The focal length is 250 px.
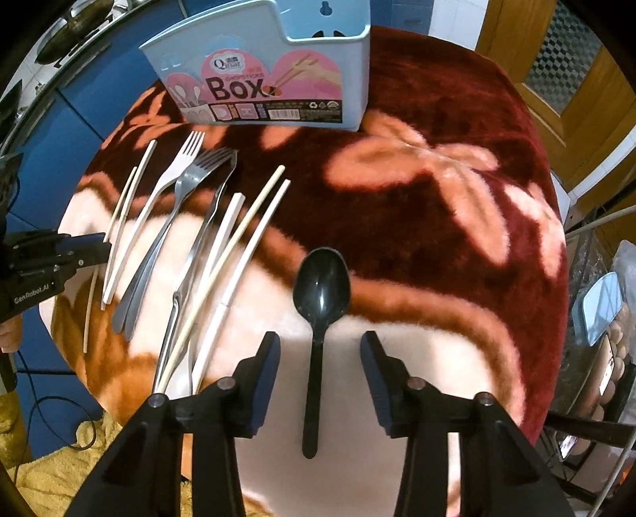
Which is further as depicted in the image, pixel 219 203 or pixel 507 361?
pixel 219 203

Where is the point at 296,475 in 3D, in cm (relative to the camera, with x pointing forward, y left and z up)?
(10.9, 1.3, -11.8)

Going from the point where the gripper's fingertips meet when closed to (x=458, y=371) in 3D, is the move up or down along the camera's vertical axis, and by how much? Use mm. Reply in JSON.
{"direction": "down", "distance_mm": 18}

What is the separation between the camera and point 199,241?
148mm

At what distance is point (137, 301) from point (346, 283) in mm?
151

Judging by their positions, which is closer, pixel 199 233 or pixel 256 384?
pixel 256 384

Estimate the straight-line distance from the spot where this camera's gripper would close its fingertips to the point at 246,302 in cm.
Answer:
4.8

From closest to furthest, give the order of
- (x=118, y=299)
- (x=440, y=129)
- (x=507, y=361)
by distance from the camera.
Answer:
1. (x=507, y=361)
2. (x=118, y=299)
3. (x=440, y=129)

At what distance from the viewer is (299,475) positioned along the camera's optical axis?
109 mm

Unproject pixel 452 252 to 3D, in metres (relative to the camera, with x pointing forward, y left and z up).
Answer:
(0.133, -0.082, 0.014)

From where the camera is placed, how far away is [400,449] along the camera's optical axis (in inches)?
4.26

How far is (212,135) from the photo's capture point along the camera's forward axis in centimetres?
17.8

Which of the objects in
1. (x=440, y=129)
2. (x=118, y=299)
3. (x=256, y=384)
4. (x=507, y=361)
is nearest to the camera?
(x=256, y=384)

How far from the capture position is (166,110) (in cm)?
22.3

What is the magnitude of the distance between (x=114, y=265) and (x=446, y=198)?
26.8cm

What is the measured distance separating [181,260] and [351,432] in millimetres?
152

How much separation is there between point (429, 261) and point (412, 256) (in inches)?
0.44

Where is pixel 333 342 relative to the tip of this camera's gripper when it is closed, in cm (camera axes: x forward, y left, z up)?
(-0.2, -0.7, 0.1)

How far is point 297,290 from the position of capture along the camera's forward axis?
12.5 centimetres

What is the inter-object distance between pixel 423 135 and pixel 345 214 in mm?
127

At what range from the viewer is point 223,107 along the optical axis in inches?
6.52

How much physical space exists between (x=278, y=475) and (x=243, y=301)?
0.366 ft

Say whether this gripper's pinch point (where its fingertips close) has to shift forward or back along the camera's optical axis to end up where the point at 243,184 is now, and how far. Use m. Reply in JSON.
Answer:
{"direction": "forward", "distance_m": 0.029}

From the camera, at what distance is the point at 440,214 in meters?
0.14

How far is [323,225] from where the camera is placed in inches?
5.67

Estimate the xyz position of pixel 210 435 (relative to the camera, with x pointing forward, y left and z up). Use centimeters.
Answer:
(5.1, 2.9, -4.3)

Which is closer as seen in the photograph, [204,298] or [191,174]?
[204,298]
